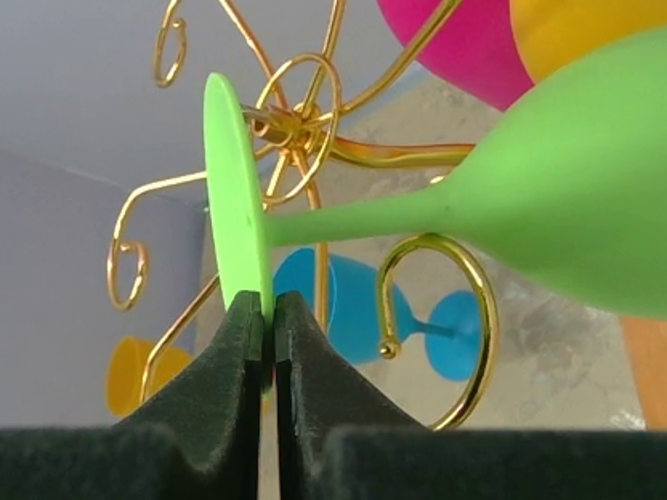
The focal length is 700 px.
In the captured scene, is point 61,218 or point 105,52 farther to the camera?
point 61,218

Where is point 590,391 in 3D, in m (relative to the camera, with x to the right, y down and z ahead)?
(0.173, 0.096, 0.489)

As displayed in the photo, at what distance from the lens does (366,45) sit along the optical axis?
694 millimetres

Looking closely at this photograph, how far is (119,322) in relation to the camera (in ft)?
3.079

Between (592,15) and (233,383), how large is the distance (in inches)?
6.97

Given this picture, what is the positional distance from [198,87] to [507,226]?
0.650m

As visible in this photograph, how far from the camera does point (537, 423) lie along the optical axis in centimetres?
51.5

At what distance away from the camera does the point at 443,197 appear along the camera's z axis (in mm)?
169

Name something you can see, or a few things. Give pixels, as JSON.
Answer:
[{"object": "gold wire rack", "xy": [307, 133]}]

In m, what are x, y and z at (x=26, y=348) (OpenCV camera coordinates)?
(-0.389, 0.125, 0.852)

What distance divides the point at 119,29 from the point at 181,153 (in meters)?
0.251

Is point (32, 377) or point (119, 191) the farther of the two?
point (119, 191)

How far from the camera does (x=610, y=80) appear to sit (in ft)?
0.528

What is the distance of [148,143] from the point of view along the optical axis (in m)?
0.880

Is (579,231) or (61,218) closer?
(579,231)

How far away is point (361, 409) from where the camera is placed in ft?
0.278

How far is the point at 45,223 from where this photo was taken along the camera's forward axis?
0.912 metres

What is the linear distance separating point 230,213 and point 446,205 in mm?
52
